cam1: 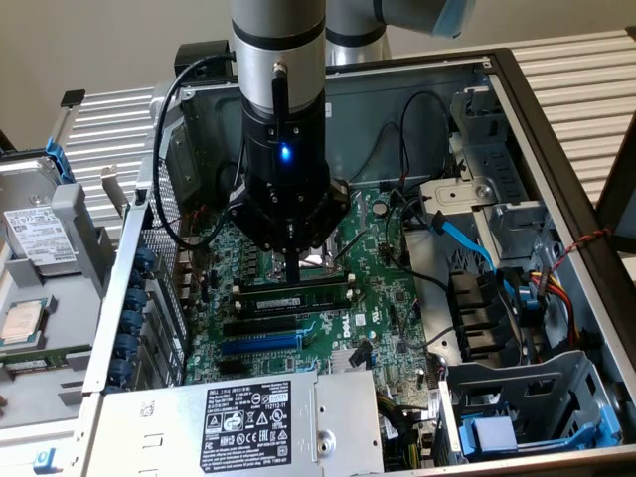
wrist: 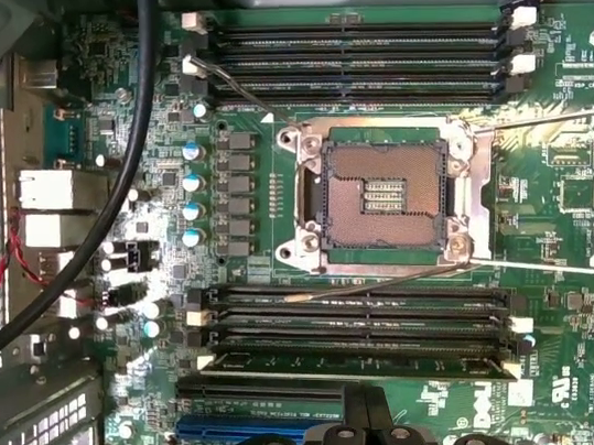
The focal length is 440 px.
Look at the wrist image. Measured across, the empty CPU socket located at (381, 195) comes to 0.058 m.
